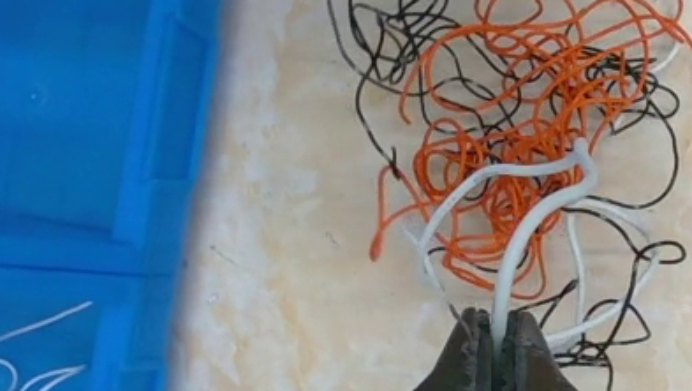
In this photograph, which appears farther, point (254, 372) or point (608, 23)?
point (254, 372)

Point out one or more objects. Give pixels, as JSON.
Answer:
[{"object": "white strand", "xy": [518, 242]}]

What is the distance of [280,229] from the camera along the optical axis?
383mm

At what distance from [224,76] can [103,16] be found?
0.250 feet

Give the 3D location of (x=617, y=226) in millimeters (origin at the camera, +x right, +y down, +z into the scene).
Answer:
(120, 13, 322)

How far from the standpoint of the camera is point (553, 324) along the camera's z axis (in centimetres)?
32.7

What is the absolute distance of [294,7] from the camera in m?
0.39

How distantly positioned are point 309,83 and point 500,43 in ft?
0.32

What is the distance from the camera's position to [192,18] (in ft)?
1.18

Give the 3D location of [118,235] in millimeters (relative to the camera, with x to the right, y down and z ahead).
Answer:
(-94, 17, 349)

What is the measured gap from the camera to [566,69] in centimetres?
33.5

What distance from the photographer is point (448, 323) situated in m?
0.35

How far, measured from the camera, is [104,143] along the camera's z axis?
16.59 inches

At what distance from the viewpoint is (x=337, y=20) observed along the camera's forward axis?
38.2cm

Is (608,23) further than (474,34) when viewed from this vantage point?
No

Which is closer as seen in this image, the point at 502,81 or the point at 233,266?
the point at 502,81

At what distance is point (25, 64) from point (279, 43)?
0.472ft

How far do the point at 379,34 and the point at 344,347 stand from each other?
0.15 m
